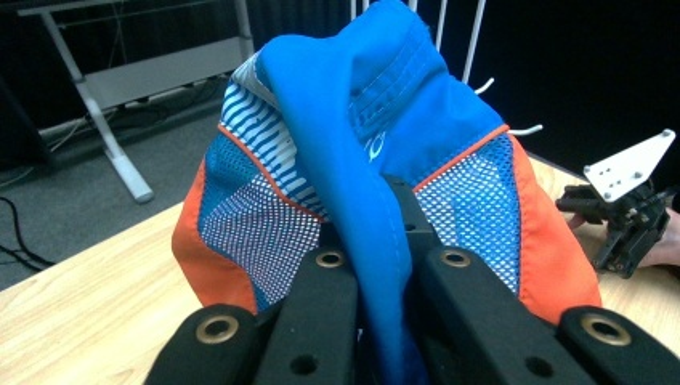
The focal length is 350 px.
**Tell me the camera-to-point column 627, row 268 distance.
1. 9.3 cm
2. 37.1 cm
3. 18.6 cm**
2

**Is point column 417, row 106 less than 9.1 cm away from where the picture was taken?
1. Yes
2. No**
2

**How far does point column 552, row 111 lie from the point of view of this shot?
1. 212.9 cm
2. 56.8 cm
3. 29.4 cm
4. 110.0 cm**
4

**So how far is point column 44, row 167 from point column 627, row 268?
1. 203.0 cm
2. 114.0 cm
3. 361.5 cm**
1

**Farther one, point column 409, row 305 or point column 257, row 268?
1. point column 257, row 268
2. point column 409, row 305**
1

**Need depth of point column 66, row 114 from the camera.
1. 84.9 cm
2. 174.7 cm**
2

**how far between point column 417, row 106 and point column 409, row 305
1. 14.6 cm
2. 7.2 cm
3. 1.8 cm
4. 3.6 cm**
2

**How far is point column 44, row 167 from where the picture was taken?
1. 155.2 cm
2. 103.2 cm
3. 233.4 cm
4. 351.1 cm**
1

